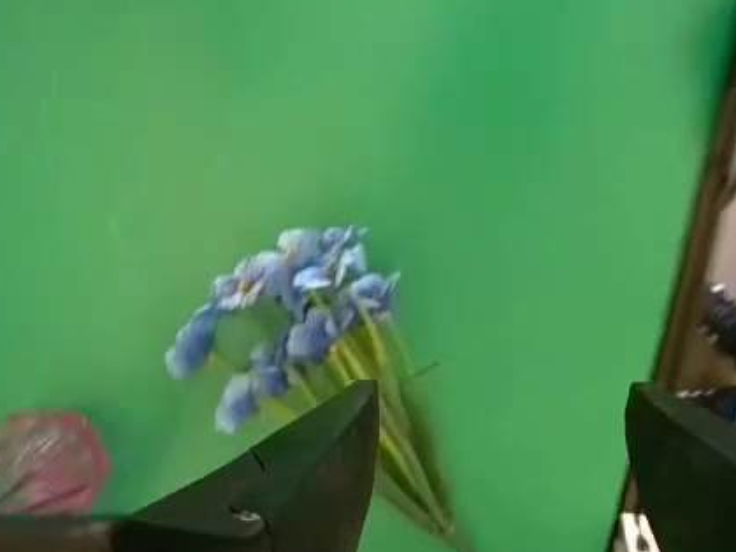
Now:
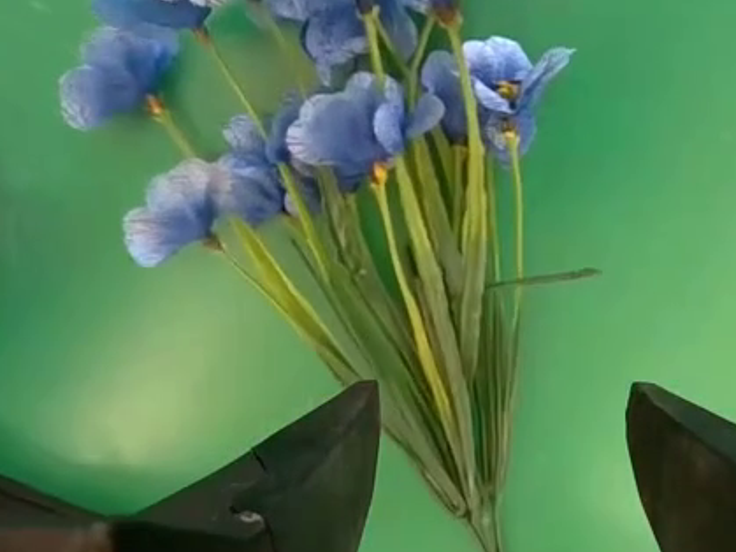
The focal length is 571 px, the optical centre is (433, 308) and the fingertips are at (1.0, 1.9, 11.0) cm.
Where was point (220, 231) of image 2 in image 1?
[260, 404]
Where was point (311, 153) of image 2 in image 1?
[299, 352]
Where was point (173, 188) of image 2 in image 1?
[233, 390]
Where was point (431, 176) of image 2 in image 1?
[356, 344]
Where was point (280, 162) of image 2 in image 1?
[282, 361]
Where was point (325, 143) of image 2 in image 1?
[305, 343]
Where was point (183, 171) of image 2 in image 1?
[235, 380]
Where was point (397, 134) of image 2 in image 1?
[336, 329]
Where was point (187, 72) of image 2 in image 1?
[221, 337]
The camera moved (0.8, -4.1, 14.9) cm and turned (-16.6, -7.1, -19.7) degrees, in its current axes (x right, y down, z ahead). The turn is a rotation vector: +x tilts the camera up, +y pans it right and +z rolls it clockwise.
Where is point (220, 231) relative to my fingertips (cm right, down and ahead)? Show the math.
Match in image 1: (260, 404)
Lens distortion: small
Without the rotation = (260, 404) rotated by (16.6, 7.1, 19.7) degrees = (340, 189)
Parallax in x = 340 − 220 = 120 px
Pixels from centre = 340 − 433 = -93 px
Depth = (focal length × move right − pixels from centre × move ahead) / parallax = (571 × 0.8 − (-93) × 14.9) / 120 = (456.8 − (-1385.7)) / 120 = 1842.5 / 120 = 15.4 cm
Right of the camera = (x − centre x) × depth / focal length = (220 − 433) × 15.4 / 571 = -5.7 cm
Down from the camera = (y − centre y) × depth / focal length = (231 − 308) × 15.4 / 571 = -2.1 cm
Offset = (right, down, depth) − fingertips = (-5.7, -2.1, 15.4) − (1.0, 1.9, 11.0) = (-6.7, -4.0, 4.4) cm
If I closed now, would that point be between the fingertips? no
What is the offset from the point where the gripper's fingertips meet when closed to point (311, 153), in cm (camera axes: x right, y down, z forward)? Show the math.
Match in image 1: (299, 352)
Lens distortion: small
Without the rotation = (299, 352) rotated by (16.6, 7.1, 19.7) degrees = (390, 152)
Parallax in x = 390 − 311 = 79 px
Pixels from centre = 390 − 433 = -43 px
Depth = (focal length × move right − pixels from centre × move ahead) / parallax = (571 × 0.8 − (-43) × 14.9) / 79 = (456.8 − (-640.7)) / 79 = 1097.5 / 79 = 13.9 cm
Right of the camera = (x − centre x) × depth / focal length = (311 − 433) × 13.9 / 571 = -3.0 cm
Down from the camera = (y − centre y) × depth / focal length = (153 − 308) × 13.9 / 571 = -3.8 cm
Offset = (right, down, depth) − fingertips = (-3.0, -3.8, 13.9) − (1.0, 1.9, 11.0) = (-4.0, -5.7, 2.9) cm
If I closed now, would that point be between the fingertips? no
